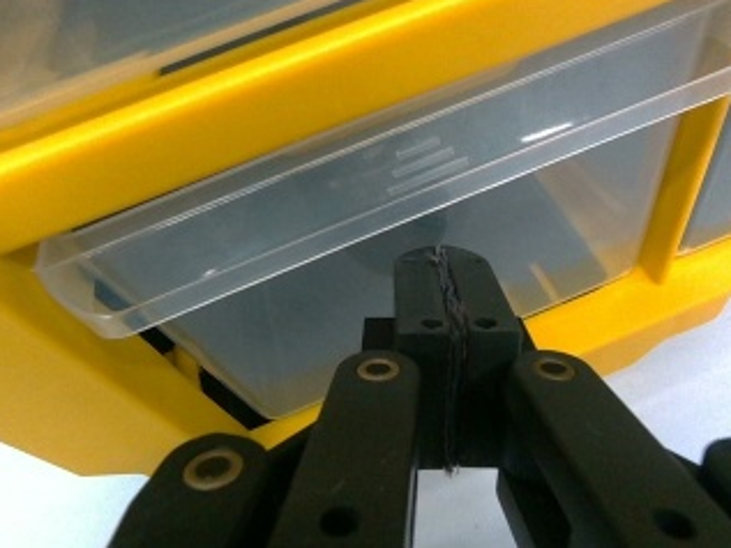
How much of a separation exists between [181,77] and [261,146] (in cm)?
1.2

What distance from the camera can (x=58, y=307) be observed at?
0.249 ft

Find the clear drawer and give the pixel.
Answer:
(386, 215)

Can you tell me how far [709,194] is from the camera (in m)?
0.115

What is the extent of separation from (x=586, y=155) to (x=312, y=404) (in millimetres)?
85

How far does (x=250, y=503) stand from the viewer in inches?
2.13

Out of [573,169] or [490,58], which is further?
[573,169]

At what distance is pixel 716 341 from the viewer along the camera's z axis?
0.144m

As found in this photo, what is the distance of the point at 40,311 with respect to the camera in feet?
0.237

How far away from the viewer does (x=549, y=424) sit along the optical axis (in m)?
0.061

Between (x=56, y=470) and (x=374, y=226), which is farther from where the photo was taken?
(x=56, y=470)

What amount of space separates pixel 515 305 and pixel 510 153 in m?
0.062

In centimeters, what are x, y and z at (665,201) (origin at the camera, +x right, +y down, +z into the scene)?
(7.1, -1.7, 11.4)

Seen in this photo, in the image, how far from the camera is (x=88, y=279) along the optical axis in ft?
0.242

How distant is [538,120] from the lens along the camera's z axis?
74 millimetres

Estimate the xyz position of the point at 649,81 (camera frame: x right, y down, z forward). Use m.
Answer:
(0.044, -0.030, 0.074)

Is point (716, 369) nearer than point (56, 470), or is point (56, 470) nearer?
point (716, 369)
